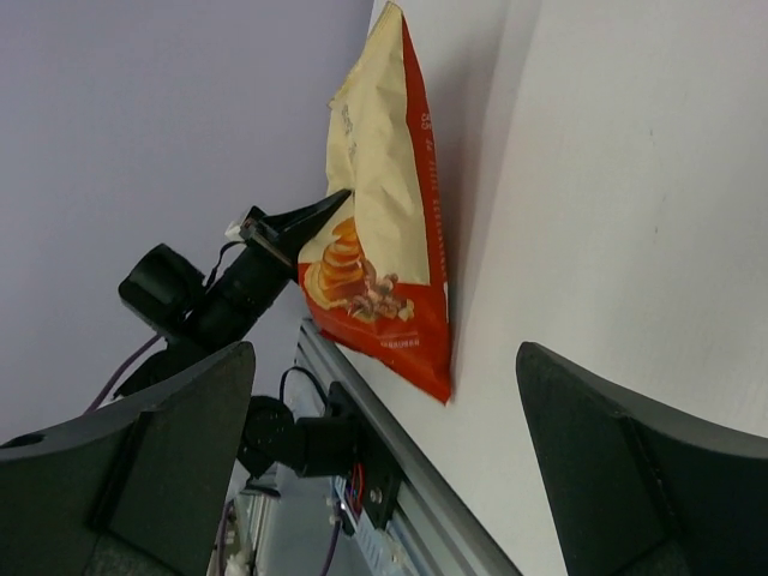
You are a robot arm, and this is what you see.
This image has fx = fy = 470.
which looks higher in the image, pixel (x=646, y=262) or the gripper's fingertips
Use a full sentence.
In the image, pixel (x=646, y=262) appears higher than the gripper's fingertips.
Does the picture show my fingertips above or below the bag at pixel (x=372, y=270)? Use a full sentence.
The fingertips appear below the bag at pixel (x=372, y=270) in the picture.
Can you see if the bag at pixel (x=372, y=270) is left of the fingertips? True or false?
true
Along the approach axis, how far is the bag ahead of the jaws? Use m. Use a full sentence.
Counting only the direction the gripper points, the bag is ahead of the jaw tips by 0.170 metres.
